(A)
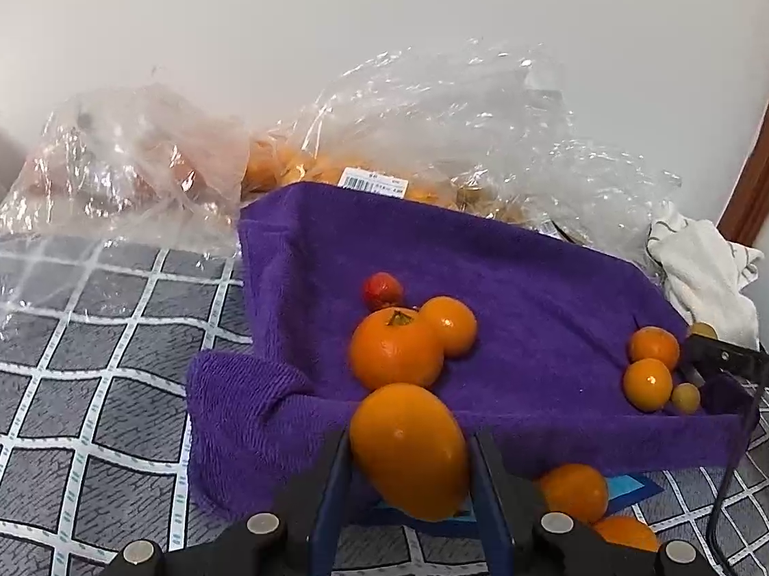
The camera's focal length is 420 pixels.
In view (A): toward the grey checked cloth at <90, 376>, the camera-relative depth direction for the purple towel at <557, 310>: closer
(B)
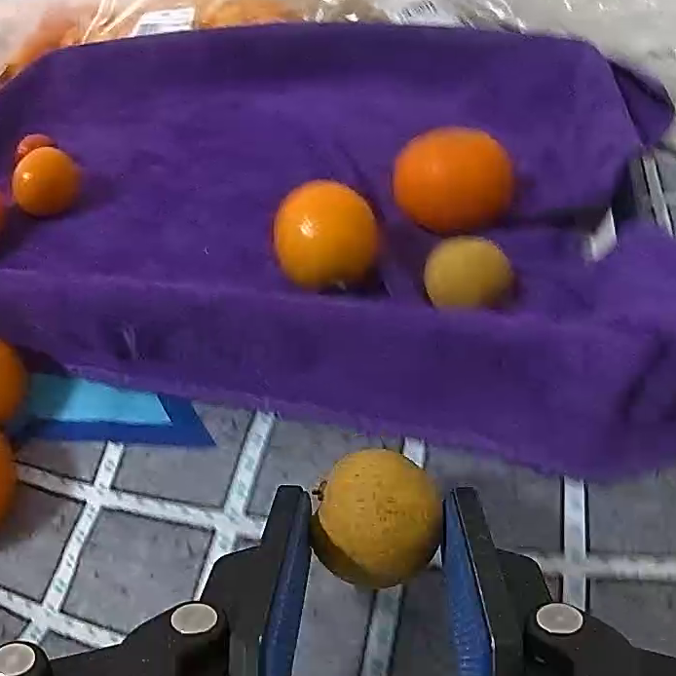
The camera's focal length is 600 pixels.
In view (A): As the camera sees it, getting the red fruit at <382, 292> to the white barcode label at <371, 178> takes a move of 1 inch to the left, 4 inches up and 4 inches forward.
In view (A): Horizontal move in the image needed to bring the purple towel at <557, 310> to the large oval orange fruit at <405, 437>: left.
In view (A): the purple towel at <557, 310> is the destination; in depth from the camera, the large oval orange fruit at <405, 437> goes farther
